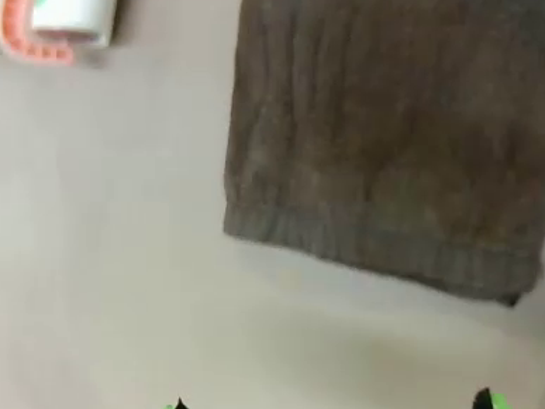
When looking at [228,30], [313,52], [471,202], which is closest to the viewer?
[471,202]

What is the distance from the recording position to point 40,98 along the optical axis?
33.3cm

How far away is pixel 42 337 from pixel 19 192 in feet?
0.361

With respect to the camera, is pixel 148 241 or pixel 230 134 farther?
pixel 148 241

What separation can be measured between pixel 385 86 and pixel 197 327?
0.537 feet

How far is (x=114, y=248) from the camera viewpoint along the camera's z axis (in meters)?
0.306

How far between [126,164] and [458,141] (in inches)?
7.44

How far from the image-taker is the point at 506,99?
198mm

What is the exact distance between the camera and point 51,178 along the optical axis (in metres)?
0.330

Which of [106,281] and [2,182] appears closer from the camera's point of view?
[106,281]

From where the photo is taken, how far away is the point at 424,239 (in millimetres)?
212

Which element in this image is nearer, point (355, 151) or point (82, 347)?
point (355, 151)

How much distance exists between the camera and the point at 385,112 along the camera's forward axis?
0.720 feet

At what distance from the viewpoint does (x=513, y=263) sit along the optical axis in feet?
0.643

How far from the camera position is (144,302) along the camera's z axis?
0.298 meters

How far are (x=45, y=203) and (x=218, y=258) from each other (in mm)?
146

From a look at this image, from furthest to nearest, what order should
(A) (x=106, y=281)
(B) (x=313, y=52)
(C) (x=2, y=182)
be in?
(C) (x=2, y=182)
(A) (x=106, y=281)
(B) (x=313, y=52)

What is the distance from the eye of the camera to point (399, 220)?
0.216 meters

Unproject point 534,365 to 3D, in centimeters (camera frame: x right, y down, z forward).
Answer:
(11.9, 6.8, 20.2)

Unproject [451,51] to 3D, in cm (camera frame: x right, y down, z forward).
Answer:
(7.7, -6.7, 20.7)

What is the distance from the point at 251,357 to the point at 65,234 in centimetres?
15.5

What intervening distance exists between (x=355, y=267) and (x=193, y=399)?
13.3 centimetres

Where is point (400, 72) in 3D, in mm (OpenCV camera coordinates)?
(56, -58, 216)
